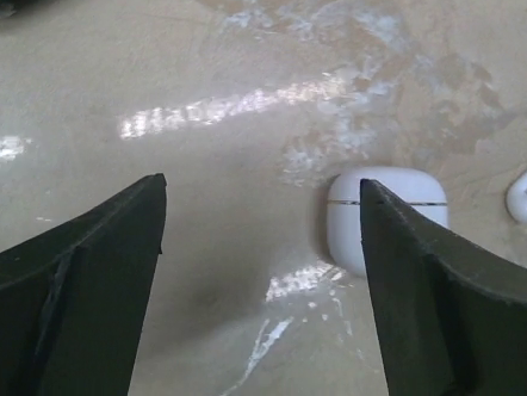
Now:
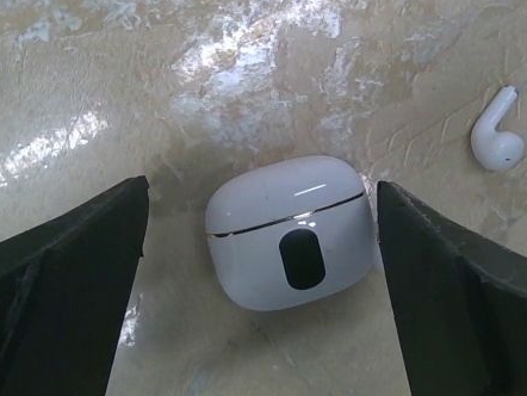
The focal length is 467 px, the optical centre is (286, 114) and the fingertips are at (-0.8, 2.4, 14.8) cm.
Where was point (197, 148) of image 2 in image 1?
[326, 141]
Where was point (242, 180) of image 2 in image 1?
[363, 171]
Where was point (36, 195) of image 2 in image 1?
[202, 136]
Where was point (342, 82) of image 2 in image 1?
[432, 128]
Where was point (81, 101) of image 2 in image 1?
[256, 79]
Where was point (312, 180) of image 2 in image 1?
[413, 183]
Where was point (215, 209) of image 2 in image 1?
[339, 183]
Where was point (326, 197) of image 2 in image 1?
[421, 197]
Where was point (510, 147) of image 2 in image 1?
out of view
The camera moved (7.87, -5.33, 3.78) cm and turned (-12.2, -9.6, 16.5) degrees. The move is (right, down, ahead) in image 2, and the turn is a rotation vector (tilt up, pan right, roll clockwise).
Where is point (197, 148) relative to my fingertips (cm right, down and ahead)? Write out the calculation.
Same point in image 1: (326, 141)
Lens distortion: small
Corrected for the turn = (326, 141) rotated by (12.2, 9.6, -16.5) degrees = (399, 17)
Parallax in x = 399 − 197 = 202 px
Pixels from centre = 399 − 286 = 113 px
Depth = (focal length × move right − pixels from centre × move ahead) / parallax = (467 × 7.87 − 113 × 3.78) / 202 = (3675.29 − 427.14) / 202 = 3248.15 / 202 = 16.1 cm
Right of the camera = (x − centre x) × depth / focal length = (197 − 286) × 16.1 / 467 = -3.1 cm
Down from the camera = (y − centre y) × depth / focal length = (148 − 114) × 16.1 / 467 = 1.2 cm
From the fingertips = (right, down, depth) − fingertips = (-3.1, 1.2, 16.1) − (-0.8, 2.4, 14.8) = (-2.3, -1.2, 1.3) cm
Between the fingers? no
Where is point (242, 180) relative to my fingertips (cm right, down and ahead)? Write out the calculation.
Same point in image 1: (363, 171)
Lens distortion: small
Corrected for the turn = (363, 171) rotated by (12.2, 9.6, -16.5) degrees = (445, 36)
Parallax in x = 445 − 242 = 203 px
Pixels from centre = 445 − 286 = 159 px
Depth = (focal length × move right − pixels from centre × move ahead) / parallax = (467 × 7.87 − 159 × 3.78) / 203 = (3675.29 − 601.02) / 203 = 3074.27 / 203 = 15.1 cm
Right of the camera = (x − centre x) × depth / focal length = (242 − 286) × 15.1 / 467 = -1.4 cm
Down from the camera = (y − centre y) × depth / focal length = (180 − 114) × 15.1 / 467 = 2.1 cm
From the fingertips = (right, down, depth) − fingertips = (-1.4, 2.1, 15.1) − (-0.8, 2.4, 14.8) = (-0.6, -0.3, 0.3) cm
Between the fingers? yes
